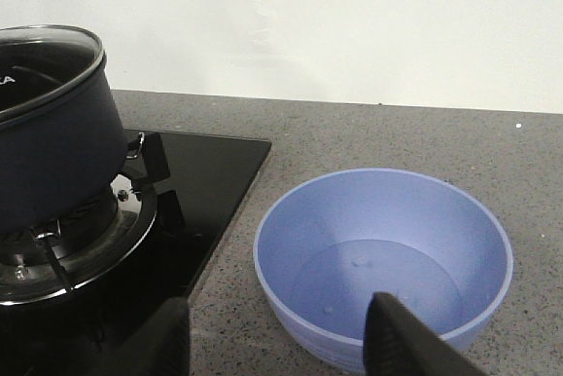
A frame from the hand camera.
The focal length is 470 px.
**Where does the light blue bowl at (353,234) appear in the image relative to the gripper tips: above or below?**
Above.

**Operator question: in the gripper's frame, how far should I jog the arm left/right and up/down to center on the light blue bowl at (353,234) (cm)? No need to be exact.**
6 cm right and 8 cm down.

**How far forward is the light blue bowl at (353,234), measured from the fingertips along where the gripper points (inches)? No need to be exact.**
9 in.

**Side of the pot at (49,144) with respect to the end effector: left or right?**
Left.

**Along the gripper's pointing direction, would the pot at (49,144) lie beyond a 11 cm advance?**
Yes.

